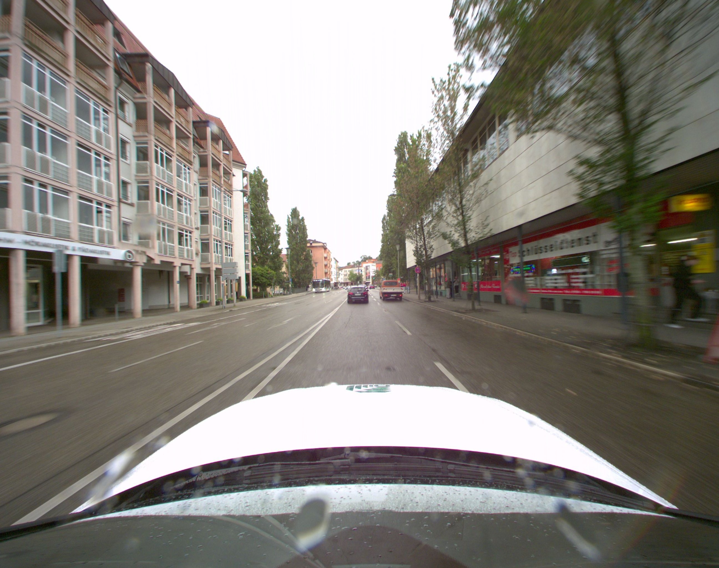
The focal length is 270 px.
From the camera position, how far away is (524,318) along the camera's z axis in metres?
10.1

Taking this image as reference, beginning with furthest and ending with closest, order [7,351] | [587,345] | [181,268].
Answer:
[181,268]
[7,351]
[587,345]

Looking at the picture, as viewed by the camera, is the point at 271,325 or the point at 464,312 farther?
the point at 464,312

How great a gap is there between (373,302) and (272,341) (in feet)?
52.3

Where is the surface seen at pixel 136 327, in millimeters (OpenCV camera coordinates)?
(-11671, 2275, 13798)

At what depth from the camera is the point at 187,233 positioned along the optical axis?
23.0 meters

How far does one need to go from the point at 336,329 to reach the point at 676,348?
8.29 meters

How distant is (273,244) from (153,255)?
36.2 m

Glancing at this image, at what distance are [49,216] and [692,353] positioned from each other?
24.0m

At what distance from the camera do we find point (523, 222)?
1107cm

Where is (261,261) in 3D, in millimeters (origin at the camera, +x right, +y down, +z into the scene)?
(-19973, -4000, 52123)

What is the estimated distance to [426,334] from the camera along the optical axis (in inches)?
322

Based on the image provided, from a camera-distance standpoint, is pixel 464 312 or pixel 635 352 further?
pixel 464 312

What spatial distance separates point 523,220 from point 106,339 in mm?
17509

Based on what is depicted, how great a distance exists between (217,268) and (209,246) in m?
2.32

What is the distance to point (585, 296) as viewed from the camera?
33.6ft

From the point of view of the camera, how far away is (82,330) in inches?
515

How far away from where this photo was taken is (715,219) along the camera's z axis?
706 centimetres

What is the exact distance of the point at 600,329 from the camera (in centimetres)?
738

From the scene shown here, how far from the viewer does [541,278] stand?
13505 millimetres

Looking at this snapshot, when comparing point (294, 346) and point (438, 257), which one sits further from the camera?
point (438, 257)

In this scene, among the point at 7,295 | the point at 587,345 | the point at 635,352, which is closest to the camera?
the point at 635,352

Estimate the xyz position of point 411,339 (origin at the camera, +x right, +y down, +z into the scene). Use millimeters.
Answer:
(1352, 1606, 7694)
